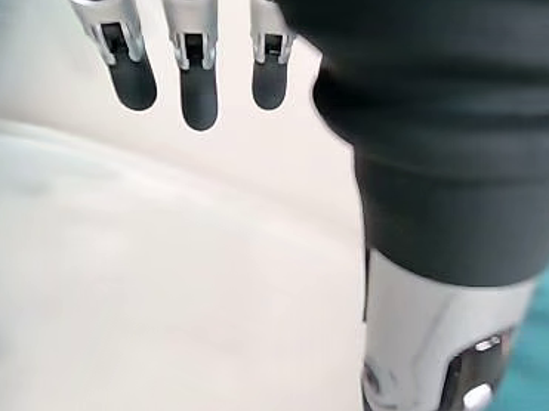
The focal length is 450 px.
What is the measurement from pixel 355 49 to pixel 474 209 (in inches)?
1.03

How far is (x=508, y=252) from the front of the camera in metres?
0.061

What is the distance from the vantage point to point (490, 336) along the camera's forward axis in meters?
0.068

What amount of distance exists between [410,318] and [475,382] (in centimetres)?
1.7

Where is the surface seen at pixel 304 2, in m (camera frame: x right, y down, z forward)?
(0.004, -0.025, 0.056)

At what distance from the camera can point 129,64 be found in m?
0.148

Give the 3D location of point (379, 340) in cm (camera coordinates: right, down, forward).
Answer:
(1.8, 2.4, 7.9)

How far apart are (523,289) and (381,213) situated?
0.023m

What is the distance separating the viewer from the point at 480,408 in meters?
0.079

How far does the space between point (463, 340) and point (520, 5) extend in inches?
1.83

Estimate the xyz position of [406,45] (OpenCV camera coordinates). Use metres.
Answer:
(0.015, -0.018, 0.050)

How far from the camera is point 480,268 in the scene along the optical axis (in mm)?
62

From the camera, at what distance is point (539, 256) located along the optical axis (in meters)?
0.063

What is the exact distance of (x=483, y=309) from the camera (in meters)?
0.065

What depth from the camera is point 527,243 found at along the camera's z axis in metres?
0.061

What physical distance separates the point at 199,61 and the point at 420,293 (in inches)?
4.57

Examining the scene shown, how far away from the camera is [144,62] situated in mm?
156
